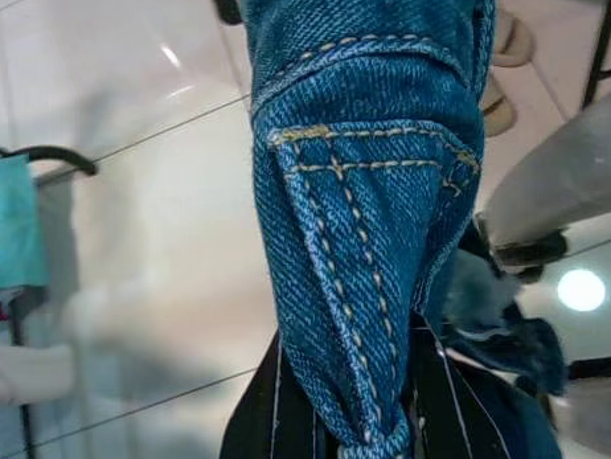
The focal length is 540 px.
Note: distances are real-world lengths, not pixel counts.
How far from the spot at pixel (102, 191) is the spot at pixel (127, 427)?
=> approx. 19.7 in
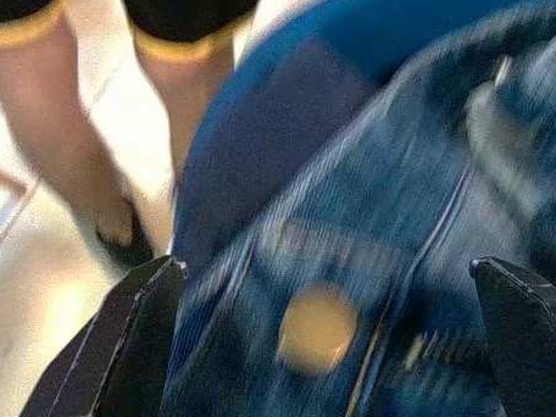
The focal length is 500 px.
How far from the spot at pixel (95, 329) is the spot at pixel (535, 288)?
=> approx. 3.0 in
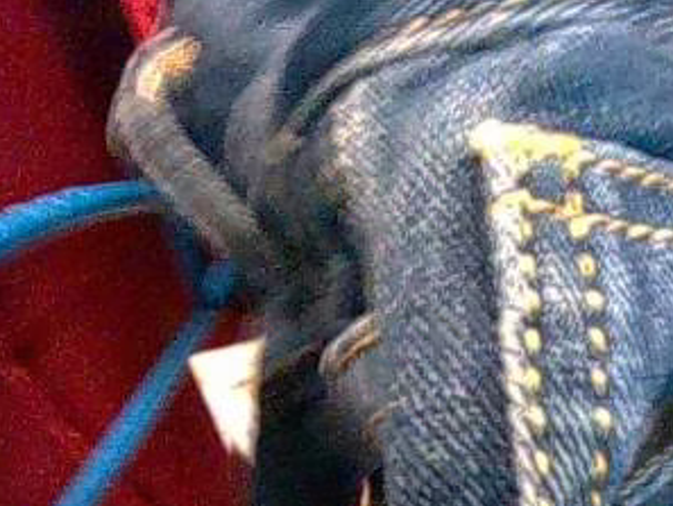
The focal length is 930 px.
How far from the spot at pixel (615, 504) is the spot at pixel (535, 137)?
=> approx. 1.3 in
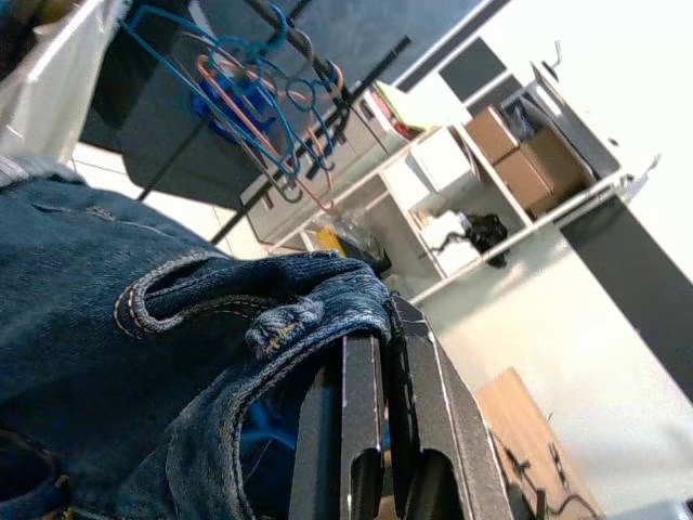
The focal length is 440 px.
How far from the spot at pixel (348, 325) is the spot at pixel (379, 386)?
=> approx. 0.5 in
